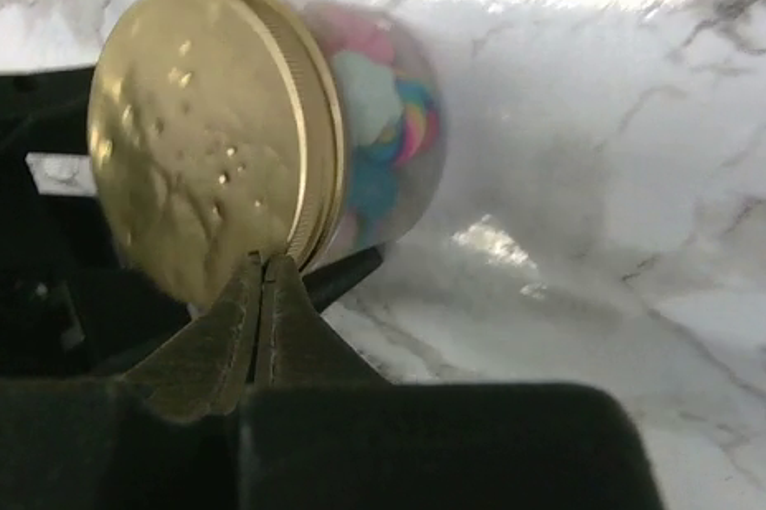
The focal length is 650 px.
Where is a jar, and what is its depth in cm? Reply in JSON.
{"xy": [266, 126], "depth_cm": 14.4}
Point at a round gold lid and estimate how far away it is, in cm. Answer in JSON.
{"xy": [215, 149], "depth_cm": 15.6}
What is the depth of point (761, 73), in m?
0.138
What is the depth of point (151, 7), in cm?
16.4
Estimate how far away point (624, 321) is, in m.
0.161
